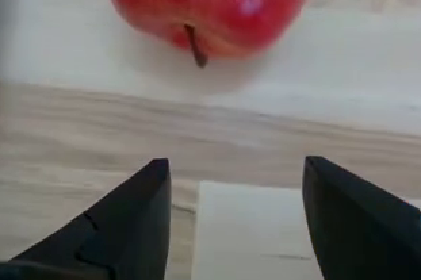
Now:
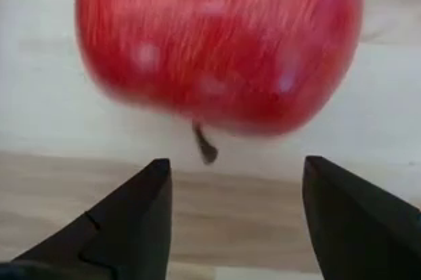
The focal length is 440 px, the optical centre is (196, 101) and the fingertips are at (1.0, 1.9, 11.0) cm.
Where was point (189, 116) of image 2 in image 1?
[188, 18]
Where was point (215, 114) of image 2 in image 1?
[209, 21]
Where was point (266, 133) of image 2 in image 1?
[244, 44]
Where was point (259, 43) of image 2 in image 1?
out of view
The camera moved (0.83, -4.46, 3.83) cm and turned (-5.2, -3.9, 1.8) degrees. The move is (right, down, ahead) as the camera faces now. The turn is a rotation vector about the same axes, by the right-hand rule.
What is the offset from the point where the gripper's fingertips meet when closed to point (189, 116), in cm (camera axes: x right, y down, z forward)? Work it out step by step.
In image 1: (188, 18)
Lens distortion: small
Without the rotation = (188, 18) rotated by (5.2, 3.9, -1.8) degrees = (215, -24)
Shift in y = -24 - 116 = -140 px
Pixels from centre = -24 - 101 = -125 px
Depth = (focal length × move down - pixels from centre × move ahead) / shift = (440 × (-4.46) - (-125) × 3.83) / (-140) = (-1962.4 - (-478.75)) / (-140) = -1483.65 / (-140) = 10.6 cm
Right of the camera = (x - centre x) × depth / focal length = (189 - 196) × 10.6 / 440 = -0.2 cm
Down from the camera = (y - centre y) × depth / focal length = (116 - 101) × 10.6 / 440 = 0.4 cm
From the fingertips = (right, down, depth) - fingertips = (-0.2, 0.4, 10.6) - (1.0, 1.9, 11.0) = (-1.2, -1.5, -0.4) cm
Between the fingers? maybe
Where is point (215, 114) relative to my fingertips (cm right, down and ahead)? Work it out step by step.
In image 1: (209, 21)
Lens distortion: small
Without the rotation = (209, 21) rotated by (5.2, 3.9, -1.8) degrees = (236, -22)
Shift in y = -22 - 114 = -136 px
Pixels from centre = -22 - 101 = -123 px
Depth = (focal length × move down - pixels from centre × move ahead) / shift = (440 × (-4.46) - (-123) × 3.83) / (-136) = (-1962.4 - (-471.09)) / (-136) = -1491.31 / (-136) = 11.0 cm
Right of the camera = (x - centre x) × depth / focal length = (215 - 196) × 11.0 / 440 = 0.5 cm
Down from the camera = (y - centre y) × depth / focal length = (114 - 101) × 11.0 / 440 = 0.3 cm
From the fingertips = (right, down, depth) - fingertips = (0.5, 0.3, 11.0) - (1.0, 1.9, 11.0) = (-0.5, -1.6, 0.0) cm
Between the fingers? maybe
